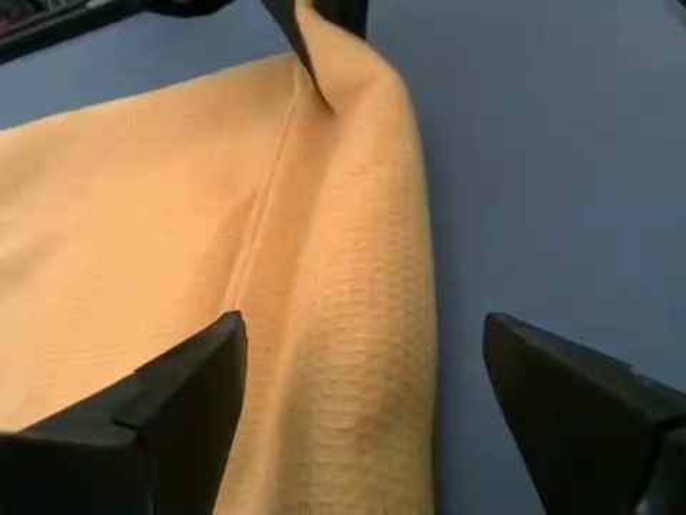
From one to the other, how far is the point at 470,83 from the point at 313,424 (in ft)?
0.555

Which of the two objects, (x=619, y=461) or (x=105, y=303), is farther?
(x=105, y=303)

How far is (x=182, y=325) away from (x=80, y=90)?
30.9 cm

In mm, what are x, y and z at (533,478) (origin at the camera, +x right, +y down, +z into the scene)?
(36, 42, 88)

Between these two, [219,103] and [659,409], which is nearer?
[659,409]

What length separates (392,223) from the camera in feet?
0.463

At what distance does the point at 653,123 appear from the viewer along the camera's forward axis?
0.540ft

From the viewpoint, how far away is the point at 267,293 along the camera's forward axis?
16.0 centimetres

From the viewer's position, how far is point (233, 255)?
0.579 feet

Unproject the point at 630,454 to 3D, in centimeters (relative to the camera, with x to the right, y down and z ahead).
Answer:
(3.9, 2.7, 6.4)

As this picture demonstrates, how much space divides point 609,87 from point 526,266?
0.094m

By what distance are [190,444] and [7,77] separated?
56.2cm

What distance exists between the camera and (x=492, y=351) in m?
0.105

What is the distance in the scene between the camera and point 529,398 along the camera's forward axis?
8.8 cm

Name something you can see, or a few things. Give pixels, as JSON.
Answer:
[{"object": "ridge", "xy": [356, 288]}]

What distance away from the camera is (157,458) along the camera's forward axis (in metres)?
0.061

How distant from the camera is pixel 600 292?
0.130 m

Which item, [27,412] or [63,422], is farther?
[27,412]
